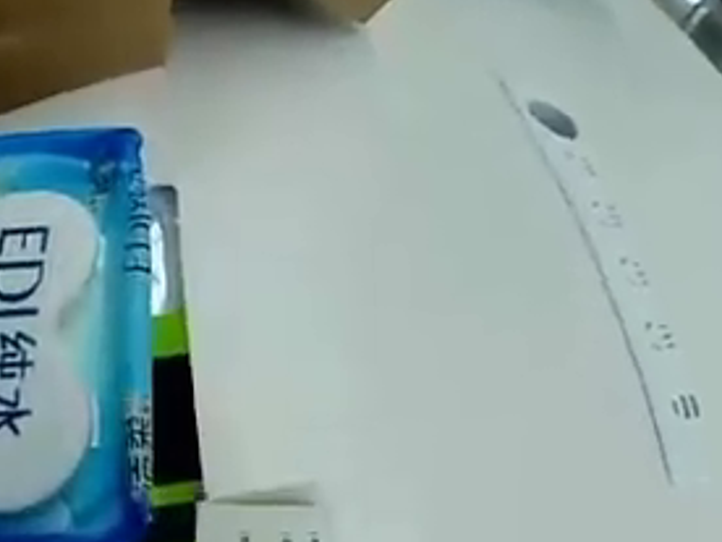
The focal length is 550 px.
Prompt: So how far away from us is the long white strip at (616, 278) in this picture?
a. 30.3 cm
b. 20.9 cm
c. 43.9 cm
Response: a. 30.3 cm

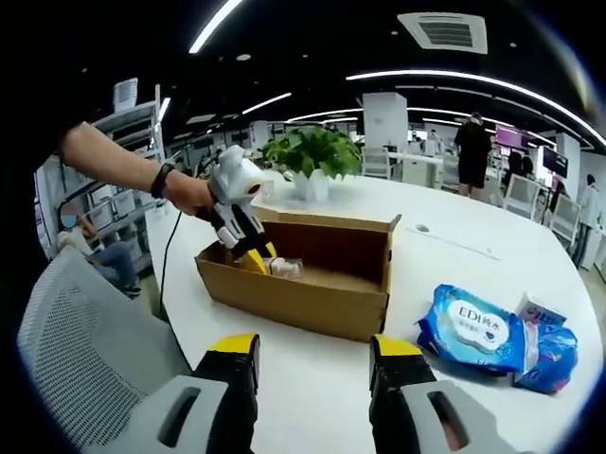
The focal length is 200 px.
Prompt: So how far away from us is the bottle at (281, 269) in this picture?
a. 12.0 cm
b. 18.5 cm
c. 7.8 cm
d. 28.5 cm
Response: d. 28.5 cm

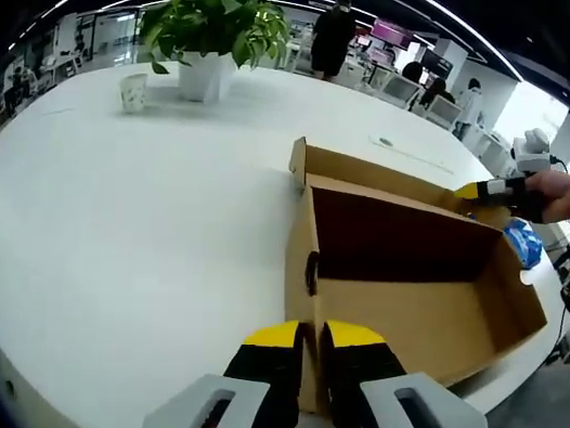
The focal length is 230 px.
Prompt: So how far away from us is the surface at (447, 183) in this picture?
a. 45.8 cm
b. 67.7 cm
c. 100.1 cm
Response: a. 45.8 cm

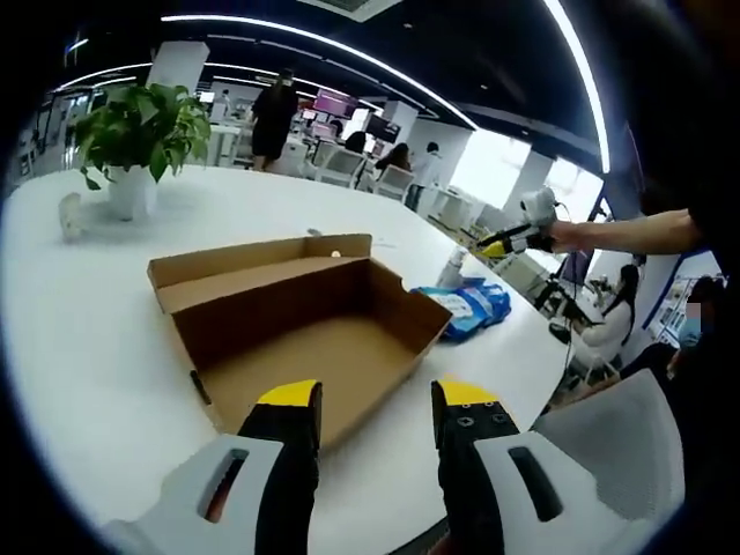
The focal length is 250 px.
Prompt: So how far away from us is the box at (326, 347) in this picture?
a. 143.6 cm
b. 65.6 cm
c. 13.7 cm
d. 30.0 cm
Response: d. 30.0 cm

